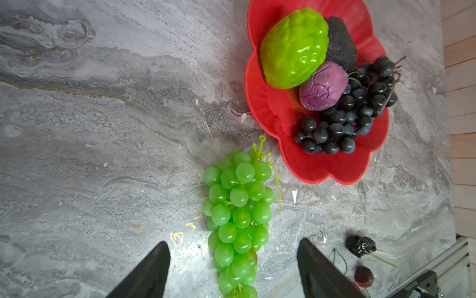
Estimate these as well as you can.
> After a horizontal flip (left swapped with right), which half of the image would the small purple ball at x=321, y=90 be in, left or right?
left
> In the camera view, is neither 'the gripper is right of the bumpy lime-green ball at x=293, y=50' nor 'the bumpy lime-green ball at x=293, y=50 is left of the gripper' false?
no
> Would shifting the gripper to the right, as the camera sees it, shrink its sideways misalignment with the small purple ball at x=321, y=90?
yes
